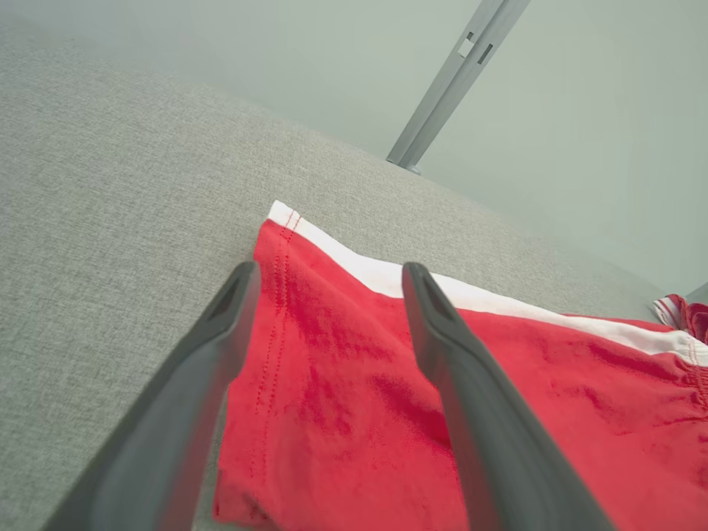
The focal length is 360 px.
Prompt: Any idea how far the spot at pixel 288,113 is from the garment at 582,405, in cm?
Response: Around 65.0 cm.

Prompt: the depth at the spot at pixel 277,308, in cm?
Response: Around 18.3 cm.

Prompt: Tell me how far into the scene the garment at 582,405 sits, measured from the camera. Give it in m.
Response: Around 0.234 m.

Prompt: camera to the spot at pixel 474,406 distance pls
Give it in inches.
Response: Around 2.7 in.

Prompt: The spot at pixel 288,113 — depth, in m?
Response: Around 0.683 m.

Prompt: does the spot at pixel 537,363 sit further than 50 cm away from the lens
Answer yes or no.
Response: No.

